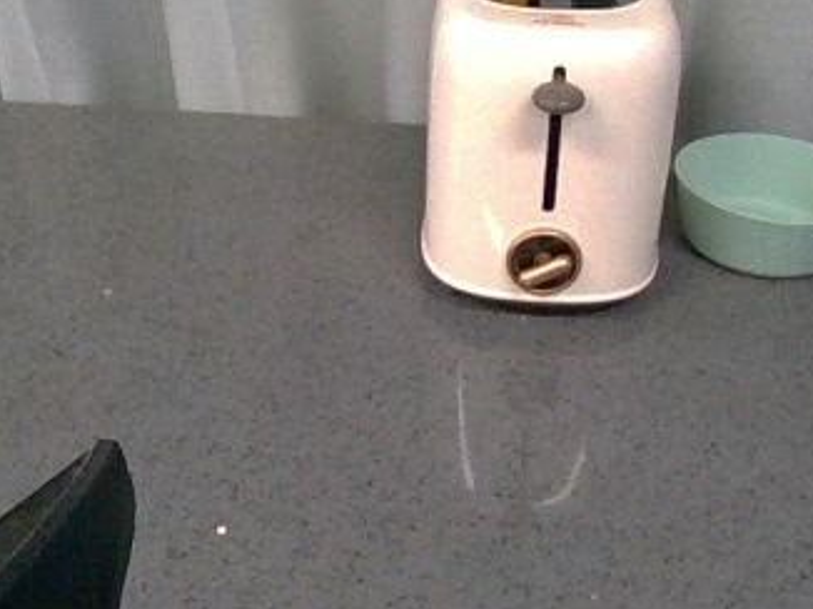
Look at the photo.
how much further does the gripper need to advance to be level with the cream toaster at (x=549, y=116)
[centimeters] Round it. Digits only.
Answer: 37
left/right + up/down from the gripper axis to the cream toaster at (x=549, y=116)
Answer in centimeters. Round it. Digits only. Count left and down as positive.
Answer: -5, 10
